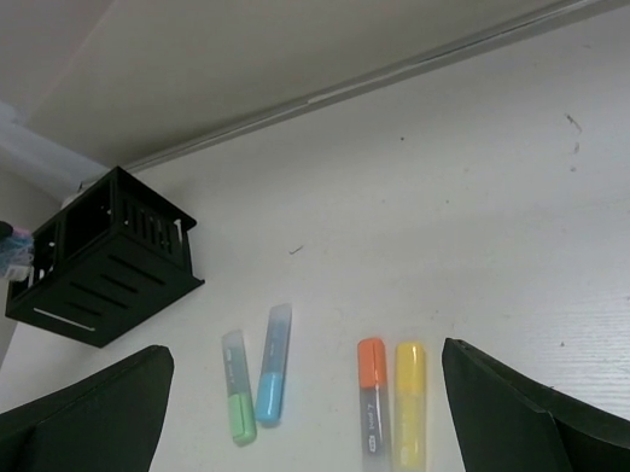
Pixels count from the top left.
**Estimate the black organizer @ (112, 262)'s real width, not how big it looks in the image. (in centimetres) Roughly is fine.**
22 centimetres or so.

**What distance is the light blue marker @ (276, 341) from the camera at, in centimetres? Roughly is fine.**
That's 48 centimetres.

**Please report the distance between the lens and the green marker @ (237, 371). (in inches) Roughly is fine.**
The green marker @ (237, 371) sits about 19 inches away.

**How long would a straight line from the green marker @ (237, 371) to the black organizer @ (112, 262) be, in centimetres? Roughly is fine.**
My estimate is 18 centimetres.

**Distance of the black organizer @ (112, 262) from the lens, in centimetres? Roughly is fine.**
I'd say 51 centimetres.

